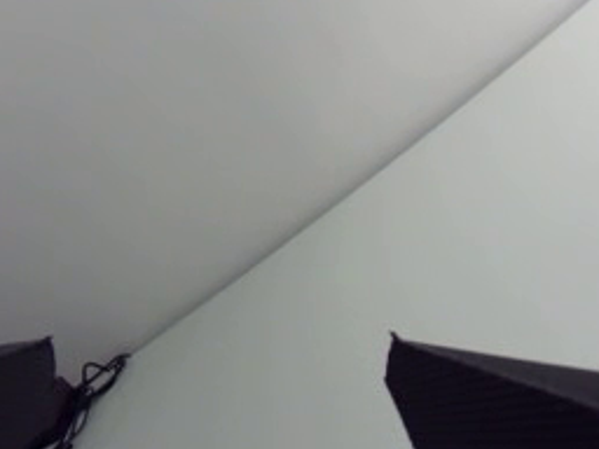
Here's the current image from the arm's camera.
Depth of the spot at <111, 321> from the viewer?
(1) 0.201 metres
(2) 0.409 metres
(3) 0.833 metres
3
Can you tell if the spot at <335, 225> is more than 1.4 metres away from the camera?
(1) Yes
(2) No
2
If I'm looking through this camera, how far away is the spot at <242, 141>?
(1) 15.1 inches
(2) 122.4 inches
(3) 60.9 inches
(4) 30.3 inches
4
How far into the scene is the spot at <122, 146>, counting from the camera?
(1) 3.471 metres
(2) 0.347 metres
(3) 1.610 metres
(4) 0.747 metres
4
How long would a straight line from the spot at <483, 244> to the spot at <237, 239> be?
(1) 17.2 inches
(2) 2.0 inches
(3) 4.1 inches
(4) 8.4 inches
1
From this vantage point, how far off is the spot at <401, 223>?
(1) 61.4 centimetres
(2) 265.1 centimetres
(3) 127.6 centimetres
1
